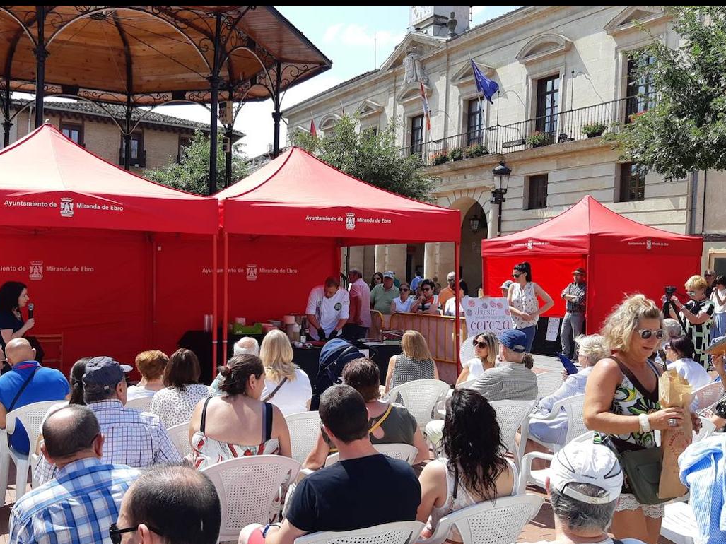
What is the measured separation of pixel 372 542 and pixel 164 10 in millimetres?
9839

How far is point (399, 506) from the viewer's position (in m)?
2.67

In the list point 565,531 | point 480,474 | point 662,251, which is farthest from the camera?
point 662,251

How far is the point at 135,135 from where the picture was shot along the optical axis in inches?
1573

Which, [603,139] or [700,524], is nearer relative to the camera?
[700,524]

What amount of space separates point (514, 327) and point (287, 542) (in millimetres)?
7669

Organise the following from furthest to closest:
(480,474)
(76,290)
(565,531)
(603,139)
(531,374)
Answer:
(603,139)
(76,290)
(531,374)
(480,474)
(565,531)

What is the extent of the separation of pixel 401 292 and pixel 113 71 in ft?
24.3

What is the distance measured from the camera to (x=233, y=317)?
34.0 feet

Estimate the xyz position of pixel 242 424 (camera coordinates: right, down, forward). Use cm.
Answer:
(-68, 86, 368)

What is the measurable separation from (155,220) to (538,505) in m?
4.94

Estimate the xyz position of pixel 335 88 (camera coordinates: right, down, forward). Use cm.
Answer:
(-143, -945, 3397)

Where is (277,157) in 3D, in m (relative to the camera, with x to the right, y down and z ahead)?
(-1.24, -1.65, 9.48)

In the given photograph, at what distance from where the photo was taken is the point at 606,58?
71.0ft

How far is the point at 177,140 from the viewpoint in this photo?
41.0 metres

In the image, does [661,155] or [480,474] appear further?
[661,155]

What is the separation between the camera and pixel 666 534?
3564 millimetres

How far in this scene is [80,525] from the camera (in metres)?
2.32

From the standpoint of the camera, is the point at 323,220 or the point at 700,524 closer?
the point at 700,524

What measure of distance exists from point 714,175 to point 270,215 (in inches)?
641

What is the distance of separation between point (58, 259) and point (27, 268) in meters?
0.43

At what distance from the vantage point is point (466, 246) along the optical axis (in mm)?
29516

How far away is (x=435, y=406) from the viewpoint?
231 inches
